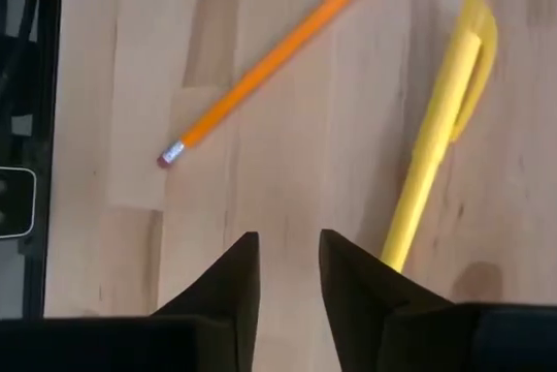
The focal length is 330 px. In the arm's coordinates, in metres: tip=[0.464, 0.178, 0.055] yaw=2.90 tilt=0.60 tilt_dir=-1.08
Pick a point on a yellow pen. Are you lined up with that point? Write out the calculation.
Yellow pen: pixel (432, 155)
Spot straight below the gripper: (324, 234)
Error right in the image ≈ 0.046 m
Error up in the image ≈ 0.033 m
Image right, in the arm's axes = (cos(yaw), sin(yaw)) = (cos(2.90), sin(2.90)) = (-0.971, 0.239)
Image up, in the arm's axes = (-sin(yaw), cos(yaw)) = (-0.239, -0.971)
Move = error right × image right + error up × image up = 0.046 × (-0.971, 0.239) + 0.033 × (-0.239, -0.971) = (-0.053, -0.021) m
Goal = tip + move = (0.464, 0.178) + (-0.053, -0.021) = (0.411, 0.157) m
Length of the move = √((-0.053)² + (-0.021)²) = 0.057 m
Lined up (within 0.02 m)? 0.057 ≥ 0.02, so no
